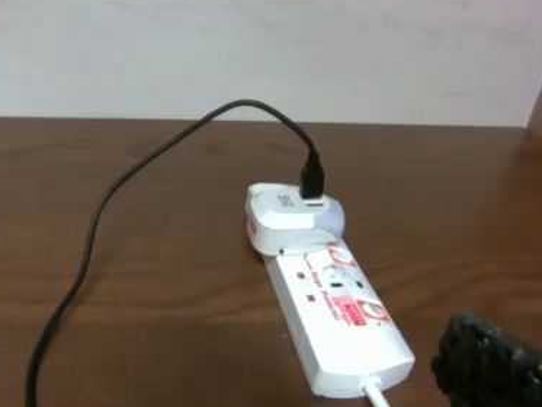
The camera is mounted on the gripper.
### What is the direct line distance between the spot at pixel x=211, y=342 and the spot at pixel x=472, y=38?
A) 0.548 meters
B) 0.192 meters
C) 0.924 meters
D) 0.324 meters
A)

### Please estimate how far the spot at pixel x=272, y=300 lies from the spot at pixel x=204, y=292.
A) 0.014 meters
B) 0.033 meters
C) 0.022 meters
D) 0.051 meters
D)

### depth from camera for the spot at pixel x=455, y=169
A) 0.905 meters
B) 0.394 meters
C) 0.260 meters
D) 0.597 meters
D)

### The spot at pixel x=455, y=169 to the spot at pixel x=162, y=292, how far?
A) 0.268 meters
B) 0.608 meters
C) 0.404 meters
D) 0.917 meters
C)

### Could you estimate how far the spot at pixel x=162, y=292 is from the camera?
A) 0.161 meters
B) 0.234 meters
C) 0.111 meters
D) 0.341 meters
D)

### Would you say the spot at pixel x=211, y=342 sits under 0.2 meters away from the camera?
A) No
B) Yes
A)

